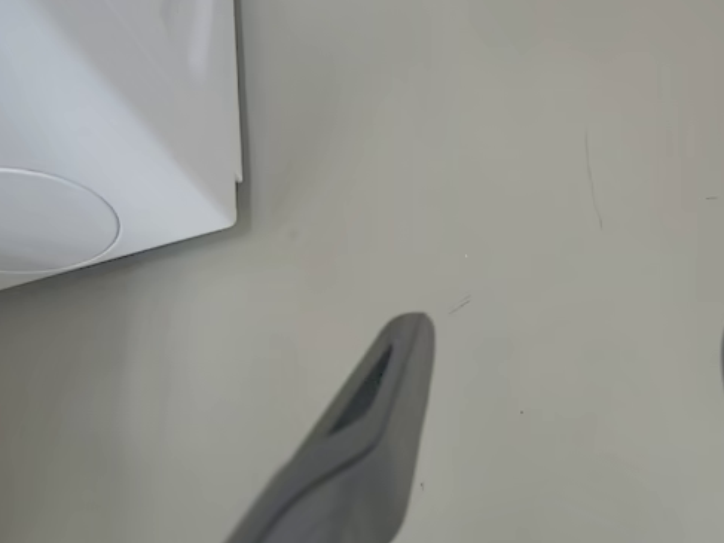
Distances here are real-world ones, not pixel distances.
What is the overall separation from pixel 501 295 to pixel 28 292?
12.57 inches

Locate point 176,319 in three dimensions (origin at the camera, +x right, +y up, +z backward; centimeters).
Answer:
(-11.2, -2.9, -50.8)

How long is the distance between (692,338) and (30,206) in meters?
0.376

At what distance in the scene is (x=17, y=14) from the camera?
1.127 ft

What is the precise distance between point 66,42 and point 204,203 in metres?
0.136

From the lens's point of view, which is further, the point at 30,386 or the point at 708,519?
the point at 30,386

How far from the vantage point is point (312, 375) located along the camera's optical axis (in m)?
0.457

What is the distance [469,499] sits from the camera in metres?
0.395

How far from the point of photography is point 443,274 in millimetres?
458

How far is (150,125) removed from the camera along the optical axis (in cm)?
41.5

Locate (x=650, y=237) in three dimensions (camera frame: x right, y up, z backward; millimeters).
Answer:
(173, 19, -424)

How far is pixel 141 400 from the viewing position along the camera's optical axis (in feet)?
1.602

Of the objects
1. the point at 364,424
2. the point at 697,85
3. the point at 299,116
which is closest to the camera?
the point at 364,424

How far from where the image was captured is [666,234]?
422mm

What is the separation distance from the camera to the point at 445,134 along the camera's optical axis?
1.661 feet

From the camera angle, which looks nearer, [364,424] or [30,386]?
[364,424]

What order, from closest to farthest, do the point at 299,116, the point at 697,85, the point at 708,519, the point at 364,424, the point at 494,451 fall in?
the point at 364,424
the point at 708,519
the point at 494,451
the point at 697,85
the point at 299,116

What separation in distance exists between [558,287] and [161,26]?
0.275m

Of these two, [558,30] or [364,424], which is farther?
[558,30]

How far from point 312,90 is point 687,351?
33.0 centimetres

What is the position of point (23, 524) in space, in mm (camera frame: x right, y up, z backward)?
(-184, -141, -478)

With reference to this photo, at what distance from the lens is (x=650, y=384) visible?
1.270 feet

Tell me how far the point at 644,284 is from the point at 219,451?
260 mm
